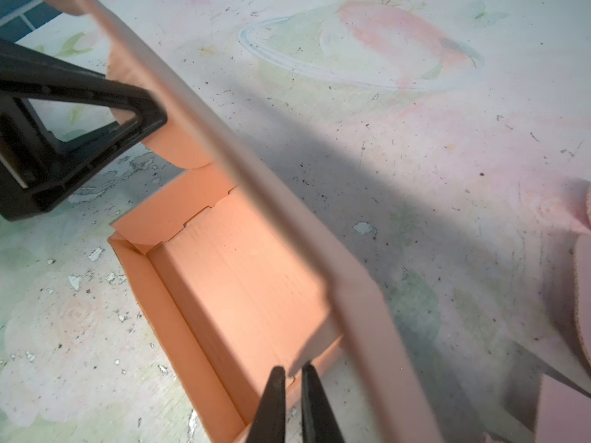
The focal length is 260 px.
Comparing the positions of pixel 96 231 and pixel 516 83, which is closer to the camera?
pixel 96 231

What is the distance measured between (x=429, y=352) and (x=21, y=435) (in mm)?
273

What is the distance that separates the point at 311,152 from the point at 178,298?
161mm

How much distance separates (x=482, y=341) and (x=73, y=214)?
0.34 meters

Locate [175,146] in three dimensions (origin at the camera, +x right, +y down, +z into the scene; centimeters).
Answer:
(-7.6, -4.3, 16.3)

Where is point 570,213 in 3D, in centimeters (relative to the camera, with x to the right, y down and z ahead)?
(20.1, -0.6, 19.5)

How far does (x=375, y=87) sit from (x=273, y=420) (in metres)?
0.28

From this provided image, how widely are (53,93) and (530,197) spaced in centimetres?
30.0

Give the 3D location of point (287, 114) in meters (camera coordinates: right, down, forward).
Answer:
(-0.008, -0.100, 0.266)

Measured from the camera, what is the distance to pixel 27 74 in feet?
0.33

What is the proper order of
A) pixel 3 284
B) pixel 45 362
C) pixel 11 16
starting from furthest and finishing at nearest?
1. pixel 11 16
2. pixel 3 284
3. pixel 45 362

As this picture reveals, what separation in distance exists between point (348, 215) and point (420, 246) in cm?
5.6

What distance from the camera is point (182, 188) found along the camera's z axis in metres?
0.20

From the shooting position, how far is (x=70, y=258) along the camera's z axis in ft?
0.71

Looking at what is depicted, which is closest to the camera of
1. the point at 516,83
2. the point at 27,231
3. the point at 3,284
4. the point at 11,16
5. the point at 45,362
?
the point at 45,362

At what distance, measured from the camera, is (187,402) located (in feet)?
0.53

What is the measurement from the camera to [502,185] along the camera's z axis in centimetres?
20.9

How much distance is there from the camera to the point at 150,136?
0.493ft

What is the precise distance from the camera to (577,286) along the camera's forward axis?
14.9 cm

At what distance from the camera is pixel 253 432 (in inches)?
2.49

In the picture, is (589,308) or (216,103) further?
(216,103)

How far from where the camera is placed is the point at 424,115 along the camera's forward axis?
9.79 inches

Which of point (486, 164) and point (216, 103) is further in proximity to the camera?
point (216, 103)
